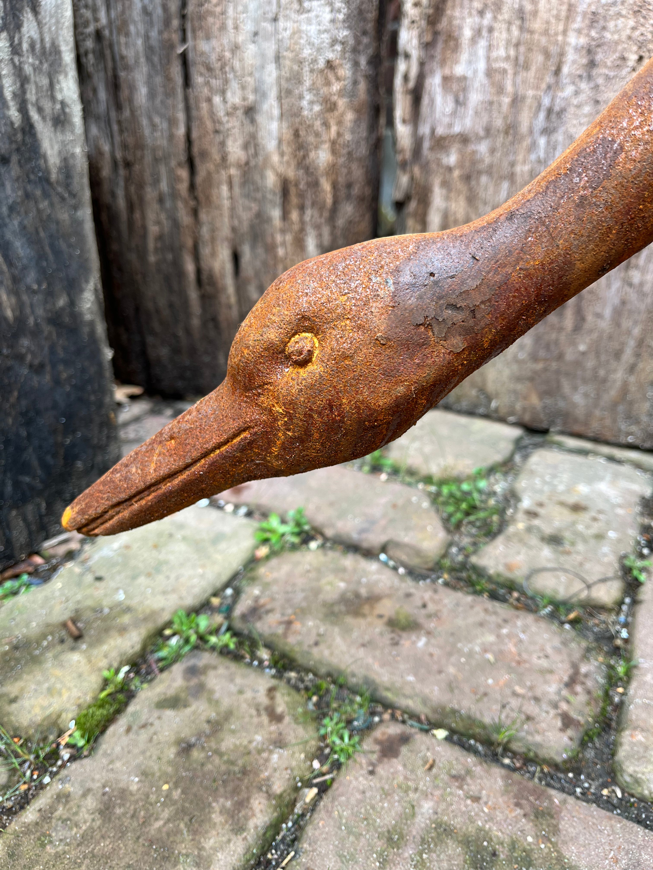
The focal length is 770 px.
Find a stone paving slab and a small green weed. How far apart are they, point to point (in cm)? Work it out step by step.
Stone paving slab: at (425, 649), depth ≈ 38.7 cm
Small green weed: at (190, 637), depth ≈ 39.9 cm
Difference across the image ≈ 12.1 cm
Depth difference = 39.9 − 38.7 = 1.2 cm
Straight-line distance = √(difference across the image² + depth difference²) = √(12.1² + 1.2²) = 12.2 cm
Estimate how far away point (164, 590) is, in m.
0.427
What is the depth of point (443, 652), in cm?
38.5
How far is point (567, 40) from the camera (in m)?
0.475
